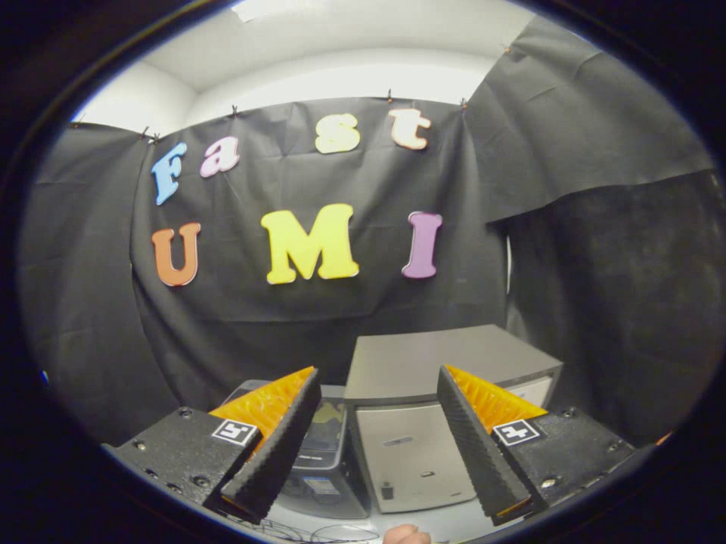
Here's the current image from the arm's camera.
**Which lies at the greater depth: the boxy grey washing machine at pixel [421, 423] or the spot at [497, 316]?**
the spot at [497, 316]

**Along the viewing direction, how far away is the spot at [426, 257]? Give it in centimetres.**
91.8 cm

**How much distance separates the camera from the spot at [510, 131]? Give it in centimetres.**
58.0 cm

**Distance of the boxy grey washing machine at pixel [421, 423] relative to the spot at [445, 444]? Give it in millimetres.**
83 mm

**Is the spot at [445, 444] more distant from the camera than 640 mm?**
no

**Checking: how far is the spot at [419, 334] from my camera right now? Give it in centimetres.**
58.1 cm

